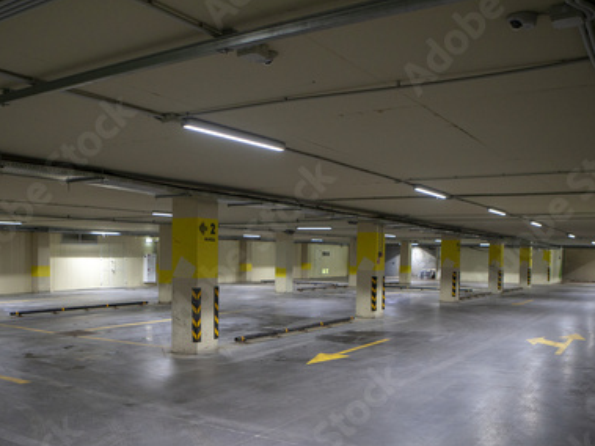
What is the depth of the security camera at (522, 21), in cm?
312.5
